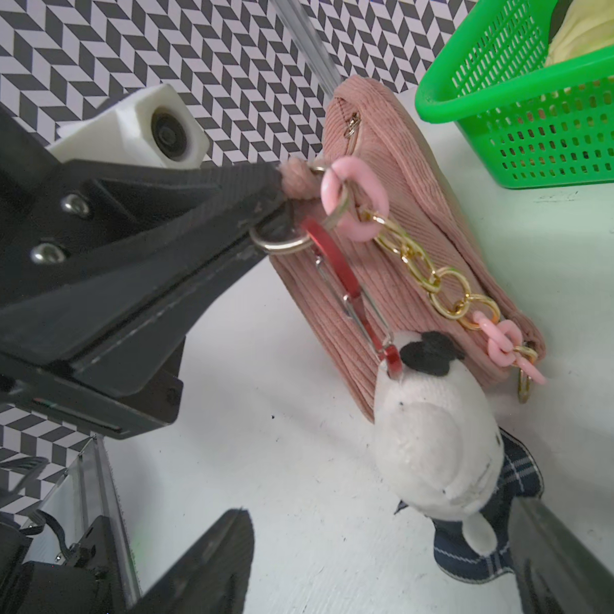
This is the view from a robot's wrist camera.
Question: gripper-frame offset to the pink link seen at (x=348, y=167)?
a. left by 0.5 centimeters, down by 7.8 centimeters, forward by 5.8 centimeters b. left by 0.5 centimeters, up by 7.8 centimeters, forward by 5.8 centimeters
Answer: b. left by 0.5 centimeters, up by 7.8 centimeters, forward by 5.8 centimeters

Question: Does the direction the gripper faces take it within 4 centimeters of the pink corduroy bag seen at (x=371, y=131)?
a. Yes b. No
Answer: b. No

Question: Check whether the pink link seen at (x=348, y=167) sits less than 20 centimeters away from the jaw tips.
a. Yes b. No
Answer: a. Yes

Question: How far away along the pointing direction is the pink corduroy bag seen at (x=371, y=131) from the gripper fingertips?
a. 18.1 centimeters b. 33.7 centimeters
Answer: a. 18.1 centimeters

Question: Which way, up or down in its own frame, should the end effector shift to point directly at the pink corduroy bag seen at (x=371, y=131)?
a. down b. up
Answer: b. up

